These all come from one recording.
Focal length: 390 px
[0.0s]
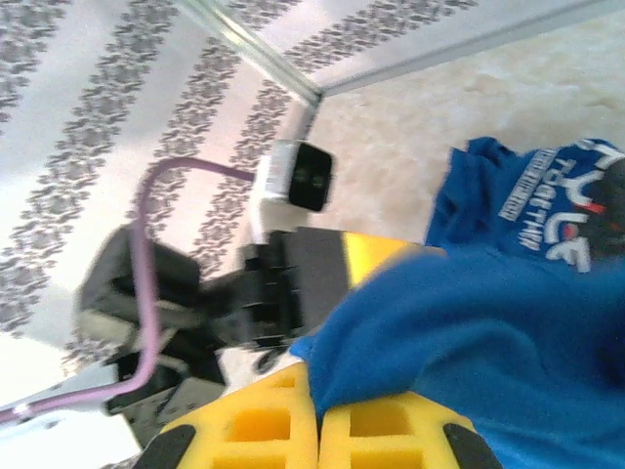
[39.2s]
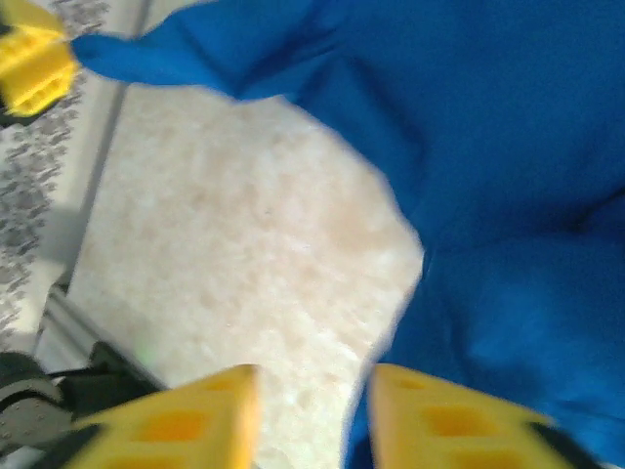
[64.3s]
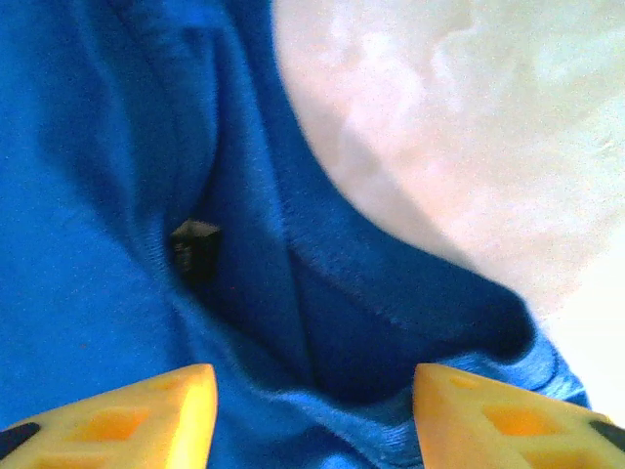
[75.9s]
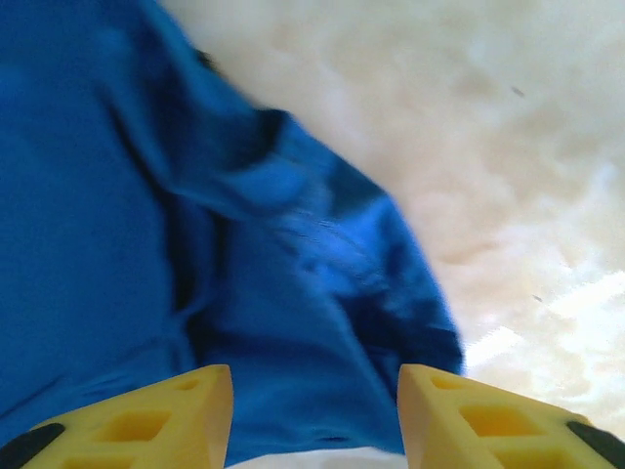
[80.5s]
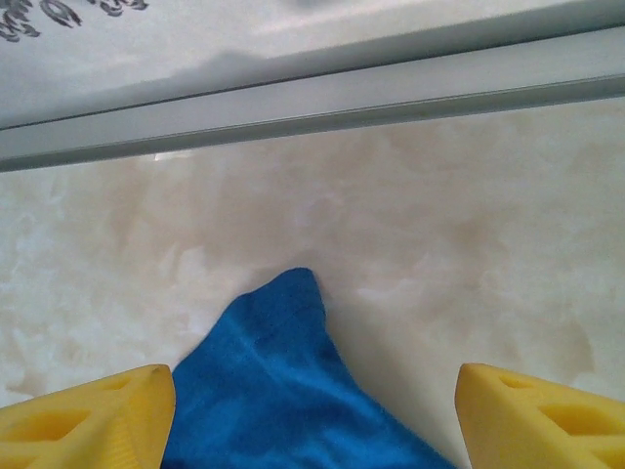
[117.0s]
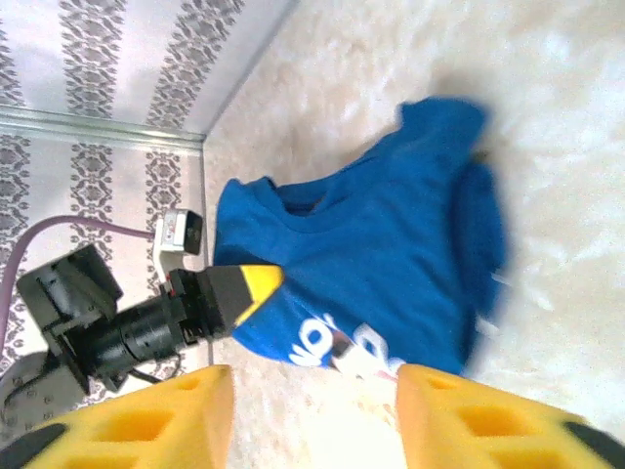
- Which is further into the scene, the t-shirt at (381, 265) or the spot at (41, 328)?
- The spot at (41, 328)
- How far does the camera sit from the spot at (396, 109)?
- 29.7 cm
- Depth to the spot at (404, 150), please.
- 22.6 cm
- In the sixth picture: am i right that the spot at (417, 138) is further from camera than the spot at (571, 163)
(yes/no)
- Yes
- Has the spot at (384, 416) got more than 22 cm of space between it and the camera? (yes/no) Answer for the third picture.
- No
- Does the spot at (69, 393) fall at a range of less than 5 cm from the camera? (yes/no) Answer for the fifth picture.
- No
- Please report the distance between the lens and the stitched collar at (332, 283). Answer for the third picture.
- 11.3 cm
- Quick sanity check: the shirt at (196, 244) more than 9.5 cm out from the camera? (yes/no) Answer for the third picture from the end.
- Yes
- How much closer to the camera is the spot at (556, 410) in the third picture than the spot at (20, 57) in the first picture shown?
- 48.6 cm
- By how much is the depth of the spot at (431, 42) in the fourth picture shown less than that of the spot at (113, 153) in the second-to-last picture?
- 6.4 cm
